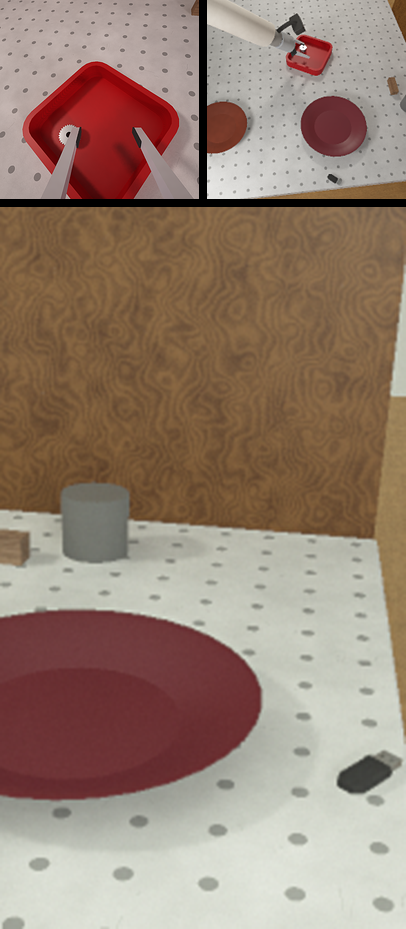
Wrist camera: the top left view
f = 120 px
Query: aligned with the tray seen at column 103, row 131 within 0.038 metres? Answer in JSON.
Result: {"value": true}
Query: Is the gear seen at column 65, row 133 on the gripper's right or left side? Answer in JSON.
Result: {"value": "left"}
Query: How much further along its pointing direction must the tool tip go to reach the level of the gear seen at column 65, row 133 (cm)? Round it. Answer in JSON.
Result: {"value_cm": 3}
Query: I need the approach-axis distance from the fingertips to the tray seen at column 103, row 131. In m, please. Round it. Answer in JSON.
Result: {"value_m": 0.04}
